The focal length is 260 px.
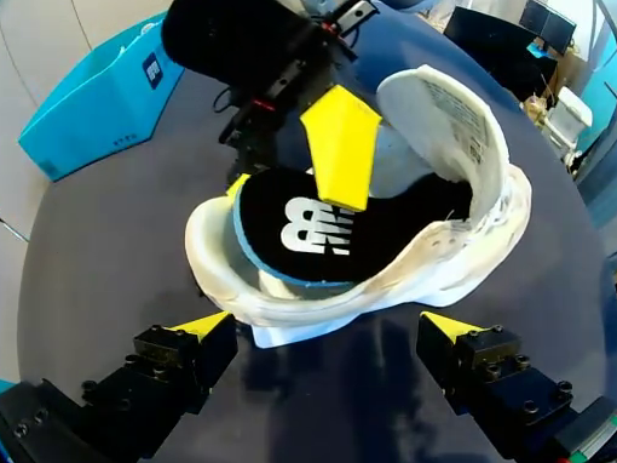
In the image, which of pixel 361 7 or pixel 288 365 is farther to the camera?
pixel 288 365

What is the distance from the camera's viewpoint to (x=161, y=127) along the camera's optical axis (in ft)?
1.085

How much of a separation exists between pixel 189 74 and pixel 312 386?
551 millimetres

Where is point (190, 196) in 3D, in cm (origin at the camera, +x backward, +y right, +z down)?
(-26.2, -13.2, -3.7)

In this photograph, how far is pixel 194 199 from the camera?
10.23 inches

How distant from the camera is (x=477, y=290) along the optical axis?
19.2 cm

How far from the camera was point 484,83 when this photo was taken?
342 mm

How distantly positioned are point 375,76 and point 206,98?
0.905 feet

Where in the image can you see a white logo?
(307, 227)

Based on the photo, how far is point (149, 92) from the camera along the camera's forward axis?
0.304 metres

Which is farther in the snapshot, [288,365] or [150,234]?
[150,234]

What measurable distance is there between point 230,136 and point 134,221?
0.612 feet

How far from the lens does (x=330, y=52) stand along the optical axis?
4.26 inches

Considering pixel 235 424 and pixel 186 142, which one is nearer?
pixel 235 424

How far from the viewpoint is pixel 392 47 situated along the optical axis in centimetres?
40.3

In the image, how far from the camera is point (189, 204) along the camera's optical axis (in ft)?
0.847

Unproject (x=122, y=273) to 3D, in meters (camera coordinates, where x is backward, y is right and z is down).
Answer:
(-0.227, -0.207, 0.048)

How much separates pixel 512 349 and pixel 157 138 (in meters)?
0.434
